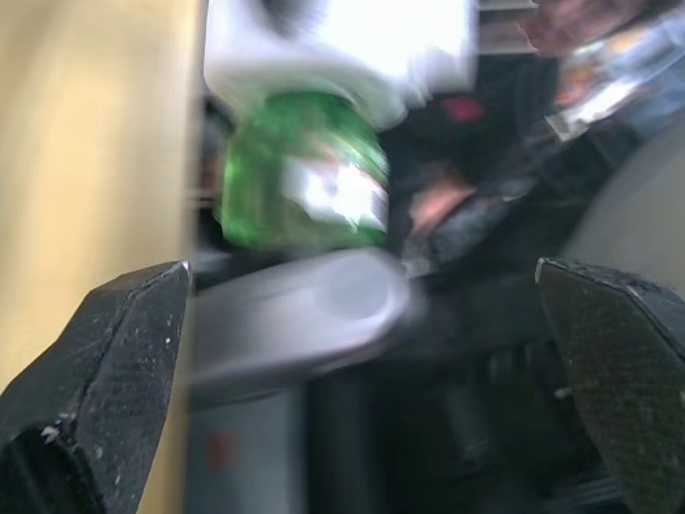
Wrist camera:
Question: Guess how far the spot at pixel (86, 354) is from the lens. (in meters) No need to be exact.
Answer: Approximately 0.06 meters

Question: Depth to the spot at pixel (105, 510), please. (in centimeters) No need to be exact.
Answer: Approximately 6 centimeters

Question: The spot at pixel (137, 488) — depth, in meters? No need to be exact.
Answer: Approximately 0.07 meters

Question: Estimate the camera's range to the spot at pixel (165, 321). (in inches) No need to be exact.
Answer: Approximately 3 inches

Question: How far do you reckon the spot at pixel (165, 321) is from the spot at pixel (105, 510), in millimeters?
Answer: Approximately 31 millimeters

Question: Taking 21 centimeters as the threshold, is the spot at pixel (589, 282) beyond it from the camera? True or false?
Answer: False

